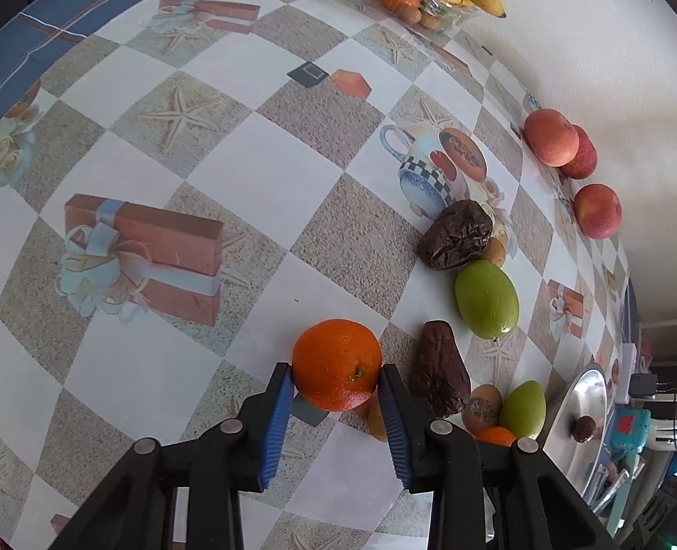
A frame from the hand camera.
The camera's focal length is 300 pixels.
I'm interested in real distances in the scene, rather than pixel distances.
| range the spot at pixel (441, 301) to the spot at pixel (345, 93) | 15.4 centimeters |
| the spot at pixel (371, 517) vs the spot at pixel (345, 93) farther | the spot at pixel (345, 93) |
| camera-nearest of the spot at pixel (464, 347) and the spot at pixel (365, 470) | the spot at pixel (365, 470) |
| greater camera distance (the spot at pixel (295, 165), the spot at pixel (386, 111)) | the spot at pixel (386, 111) |
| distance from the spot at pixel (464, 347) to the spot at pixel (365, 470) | 10.2 centimeters |
